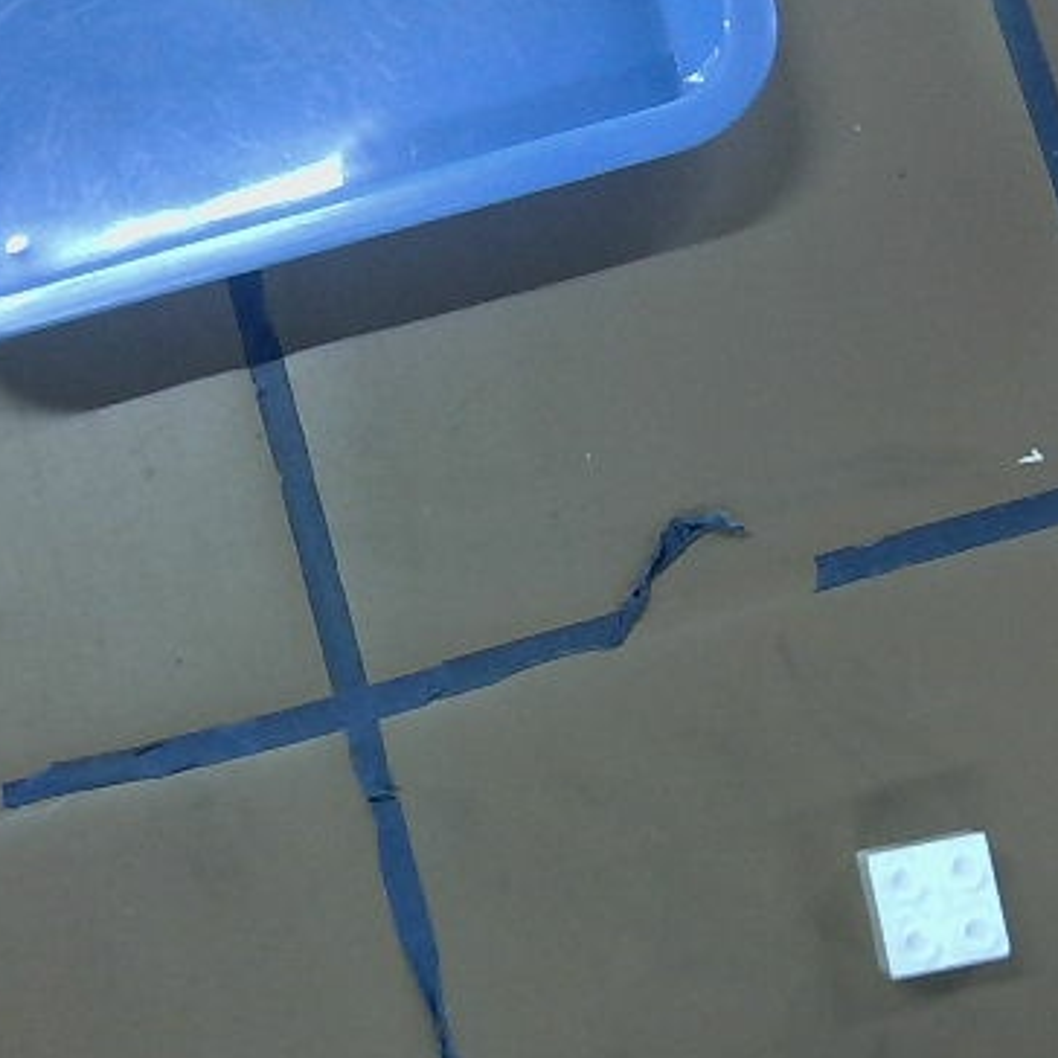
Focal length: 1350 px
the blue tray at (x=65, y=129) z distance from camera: 15.8 inches
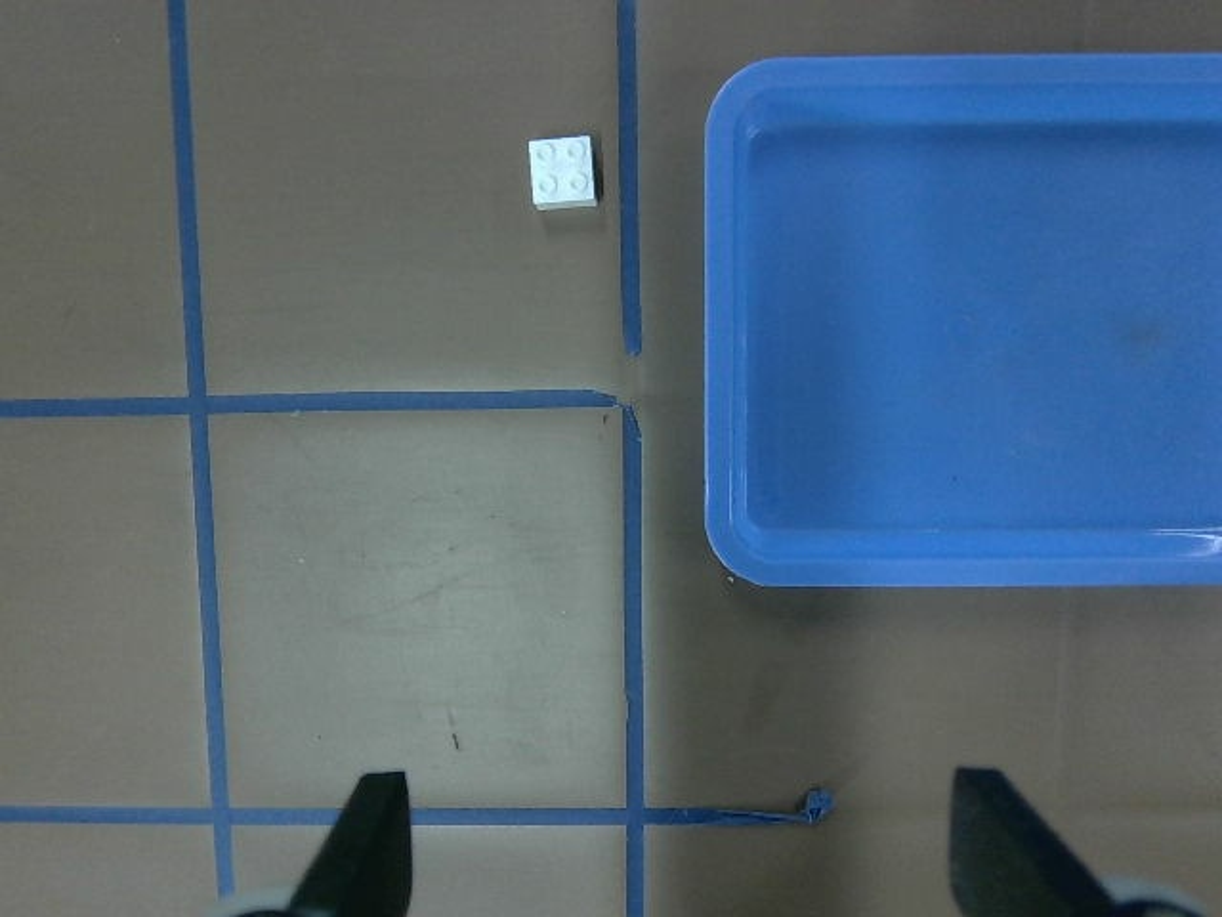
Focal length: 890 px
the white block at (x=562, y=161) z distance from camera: 18.3 inches
